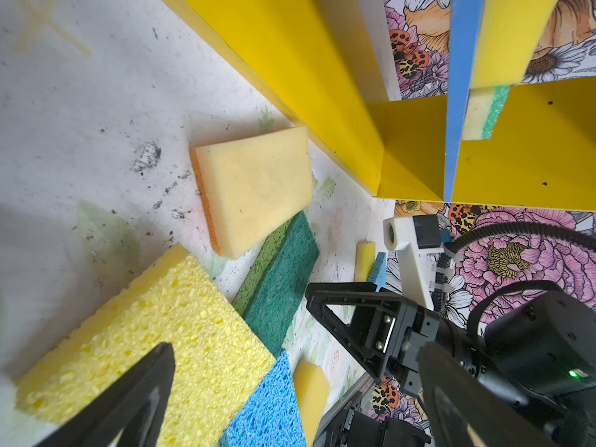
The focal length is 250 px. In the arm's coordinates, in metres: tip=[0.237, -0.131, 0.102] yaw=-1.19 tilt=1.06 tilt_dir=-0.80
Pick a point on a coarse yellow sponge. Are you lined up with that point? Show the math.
Coarse yellow sponge: pixel (171, 306)
Where the gripper would land, going straight down: (183, 313)
Error right in the picture ~ -0.005 m
Error up in the picture ~ 0.005 m
Picture right, in the arm's axes = (cos(yaw), sin(yaw)) = (cos(-1.19), sin(-1.19)) = (0.372, -0.928)
Picture up, in the arm's axes = (-sin(yaw), cos(yaw)) = (0.928, 0.372)
Move = error right * picture right + error up * picture up = -0.005 * (0.372, -0.928) + 0.005 * (0.928, 0.372) = (0.003, 0.007) m
Goal = tip + move = (0.237, -0.131) + (0.003, 0.007) = (0.240, -0.124) m
Length of the move = sqrt(0.003**2 + 0.007**2) = 0.008 m
Lined up (within 0.02 m)? 0.008 < 0.02, so yes
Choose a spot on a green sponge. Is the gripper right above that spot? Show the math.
Green sponge: pixel (268, 315)
Where the gripper would land, going straight down: (183, 313)
Error right in the picture ~ 0.084 m
Error up in the picture ~ -0.042 m
Picture right, in the arm's axes = (cos(yaw), sin(yaw)) = (cos(-1.19), sin(-1.19)) = (0.372, -0.928)
Picture up, in the arm's axes = (-sin(yaw), cos(yaw)) = (0.928, 0.372)
Move = error right * picture right + error up * picture up = 0.084 * (0.372, -0.928) + (-0.042) * (0.928, 0.372) = (-0.008, -0.094) m
Goal = tip + move = (0.237, -0.131) + (-0.008, -0.094) = (0.229, -0.225) m
Length of the move = sqrt((-0.008)**2 + (-0.094)**2) = 0.094 m
Lined up (within 0.02 m)? 0.094 >= 0.02, so no
